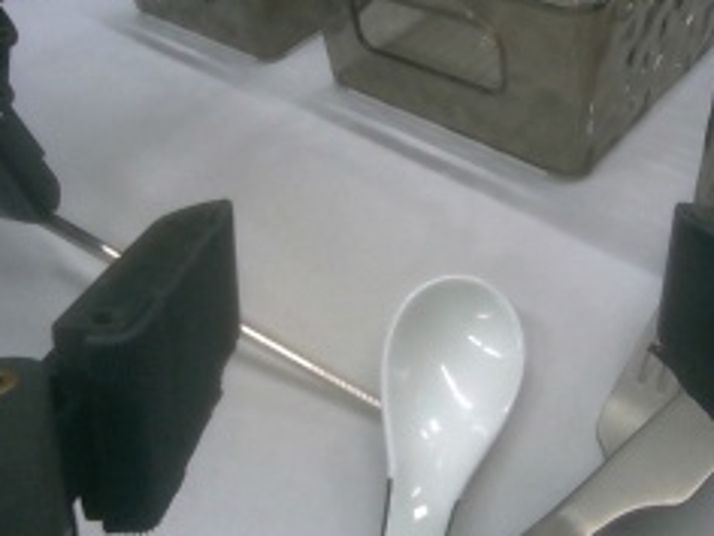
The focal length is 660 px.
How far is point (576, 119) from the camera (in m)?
0.249
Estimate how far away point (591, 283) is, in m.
0.231
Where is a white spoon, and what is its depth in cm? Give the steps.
Position in the image: (446, 380)
Opposite edges: (453, 277), (453, 516)
Size in pixels = 516 − 277 = 239 px
True size ≈ 7.4 cm
Depth = focal length × true size ÷ size in pixels = 660 × 7.4 ÷ 239 = 20.4 cm
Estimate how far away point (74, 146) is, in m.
0.342
